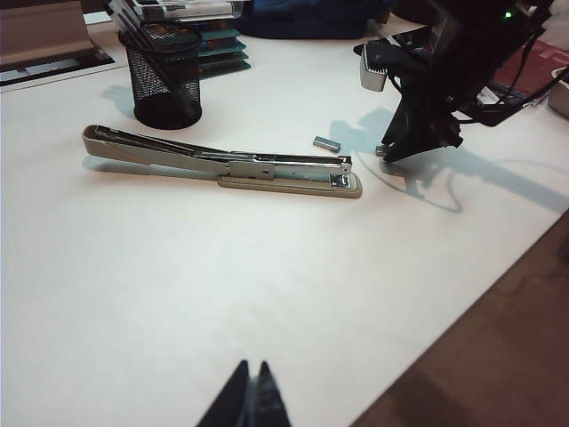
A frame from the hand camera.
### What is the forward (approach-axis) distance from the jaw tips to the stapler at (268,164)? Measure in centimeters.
33.4

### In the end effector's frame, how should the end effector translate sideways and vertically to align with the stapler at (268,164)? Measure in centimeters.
2.0 left / 8.1 down

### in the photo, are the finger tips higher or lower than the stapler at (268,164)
lower

